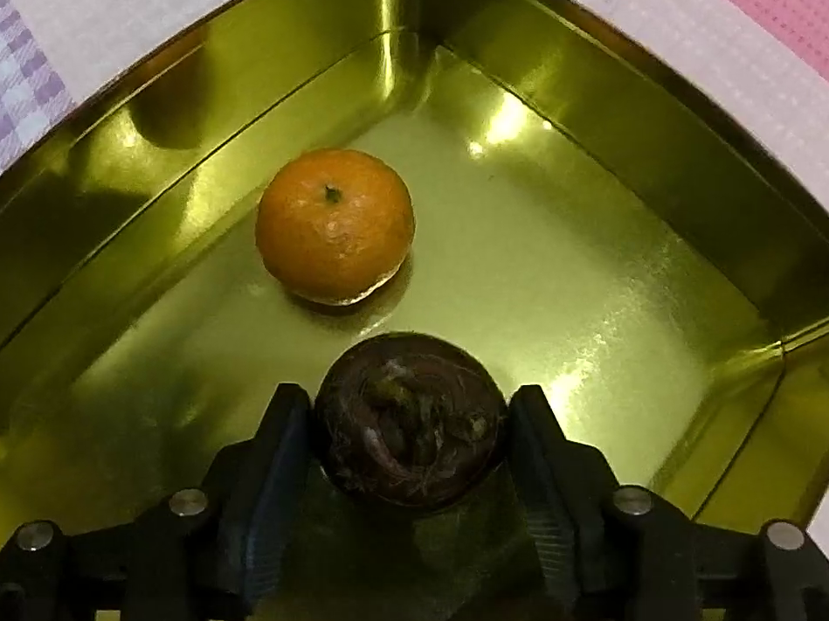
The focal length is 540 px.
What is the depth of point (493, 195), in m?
0.15
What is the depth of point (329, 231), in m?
0.11
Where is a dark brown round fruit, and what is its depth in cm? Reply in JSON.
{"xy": [409, 416], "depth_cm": 10.1}
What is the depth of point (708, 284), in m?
0.14
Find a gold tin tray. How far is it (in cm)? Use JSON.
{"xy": [612, 246], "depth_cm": 14.4}
